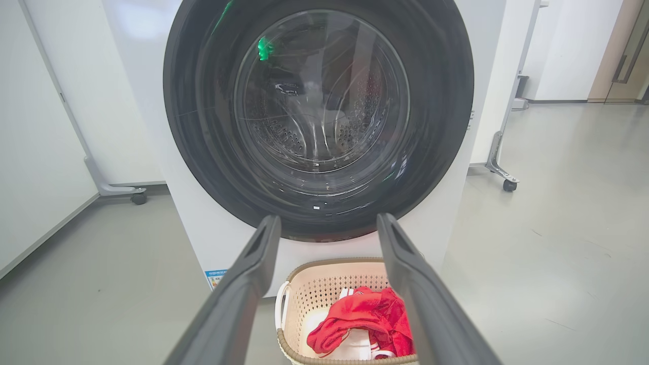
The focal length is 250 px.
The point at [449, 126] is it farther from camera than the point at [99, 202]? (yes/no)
no
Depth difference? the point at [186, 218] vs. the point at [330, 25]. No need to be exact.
112 millimetres
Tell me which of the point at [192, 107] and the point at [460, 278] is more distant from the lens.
the point at [460, 278]
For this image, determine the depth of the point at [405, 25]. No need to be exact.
340 millimetres
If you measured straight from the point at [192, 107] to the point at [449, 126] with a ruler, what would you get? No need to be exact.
395 millimetres
